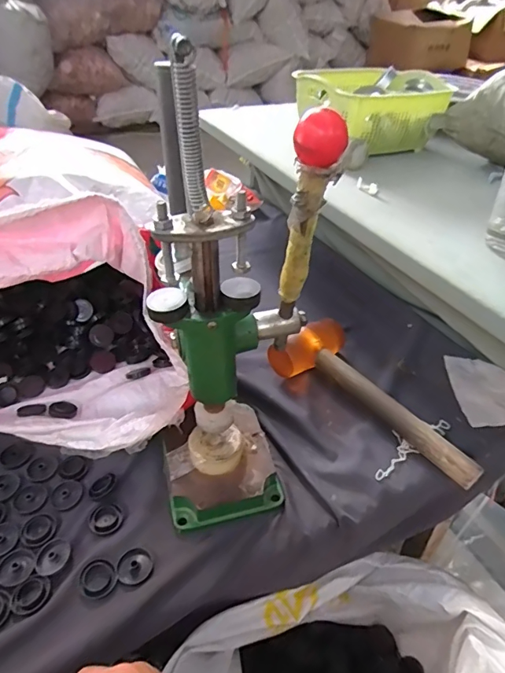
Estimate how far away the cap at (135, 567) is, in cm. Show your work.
Endpoints: (135, 549), (135, 586)
True size ≈ 3.6 cm
Apparent size = 586 − 549 = 37 px
Focal length ≈ 450 px
Depth = focal length × true size ÷ apparent size = 450 × 3.6 ÷ 37 = 43.8 cm
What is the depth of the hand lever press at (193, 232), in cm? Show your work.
Endpoints: (190, 41), (175, 528)
True size ≈ 40.6 cm
Apparent size = √((190 − 175)² + (528 − 41)²) = 487 px
Depth = focal length × true size ÷ apparent size = 450 × 40.6 ÷ 487 = 37.5 cm
